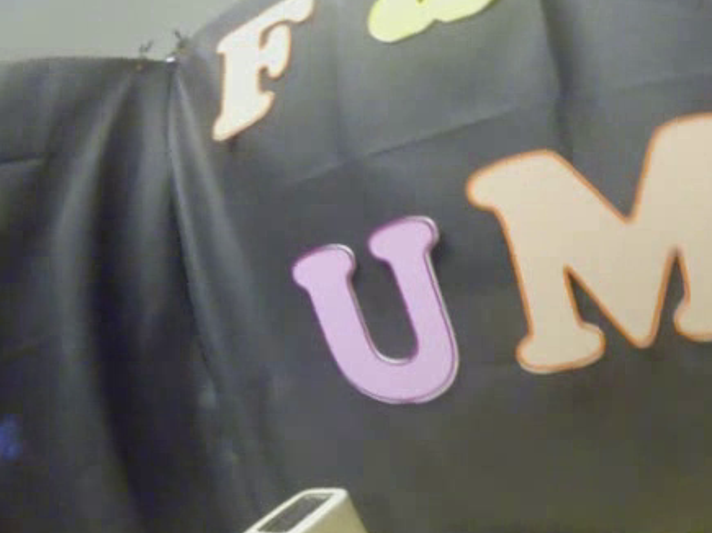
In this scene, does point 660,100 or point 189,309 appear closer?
point 660,100

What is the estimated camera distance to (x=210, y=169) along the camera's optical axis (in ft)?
3.504

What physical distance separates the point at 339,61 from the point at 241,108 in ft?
0.848

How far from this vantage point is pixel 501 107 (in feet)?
2.301

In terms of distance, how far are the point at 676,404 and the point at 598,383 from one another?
0.374ft

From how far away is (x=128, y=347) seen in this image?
96.6 centimetres

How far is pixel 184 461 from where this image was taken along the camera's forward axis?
94.3 centimetres

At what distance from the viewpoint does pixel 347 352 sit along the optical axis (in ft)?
2.832

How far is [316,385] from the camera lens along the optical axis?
0.909 meters

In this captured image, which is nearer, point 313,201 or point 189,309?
point 313,201

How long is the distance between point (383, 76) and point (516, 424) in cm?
65.6

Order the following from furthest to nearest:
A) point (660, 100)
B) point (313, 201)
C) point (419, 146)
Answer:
point (313, 201)
point (419, 146)
point (660, 100)

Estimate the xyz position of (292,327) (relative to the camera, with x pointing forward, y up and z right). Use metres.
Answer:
(0.933, -0.116, -0.115)

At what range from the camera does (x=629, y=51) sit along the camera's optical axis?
599 millimetres

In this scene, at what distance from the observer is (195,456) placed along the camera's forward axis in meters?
0.963

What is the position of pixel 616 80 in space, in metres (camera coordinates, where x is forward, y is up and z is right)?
(0.609, 0.300, 0.308)

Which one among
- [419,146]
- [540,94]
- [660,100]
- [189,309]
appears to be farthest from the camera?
[189,309]

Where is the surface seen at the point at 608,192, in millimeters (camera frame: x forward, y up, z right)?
(617, 120, 310)

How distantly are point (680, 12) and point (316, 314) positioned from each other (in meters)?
0.764

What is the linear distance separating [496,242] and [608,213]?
0.159 meters

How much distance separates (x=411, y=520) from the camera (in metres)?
0.824

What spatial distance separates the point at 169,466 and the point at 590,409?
0.779m

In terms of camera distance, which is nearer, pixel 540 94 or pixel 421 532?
pixel 540 94
